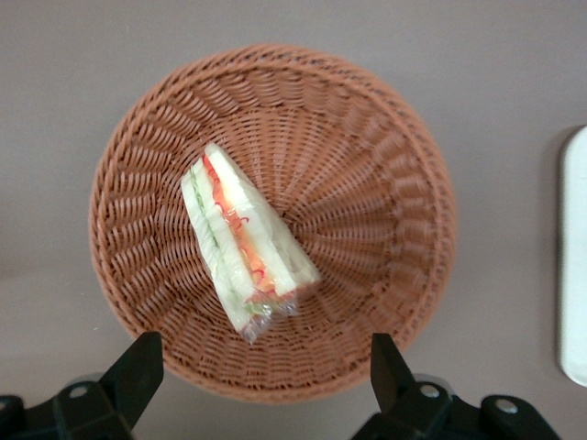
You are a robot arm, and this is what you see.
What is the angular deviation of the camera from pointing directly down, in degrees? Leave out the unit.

10

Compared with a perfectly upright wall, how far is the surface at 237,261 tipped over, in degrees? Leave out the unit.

45

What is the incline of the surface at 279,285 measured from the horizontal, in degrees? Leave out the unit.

22

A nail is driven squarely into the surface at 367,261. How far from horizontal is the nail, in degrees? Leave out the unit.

86

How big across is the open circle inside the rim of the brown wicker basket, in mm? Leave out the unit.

274

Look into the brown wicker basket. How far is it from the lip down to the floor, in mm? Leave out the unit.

43

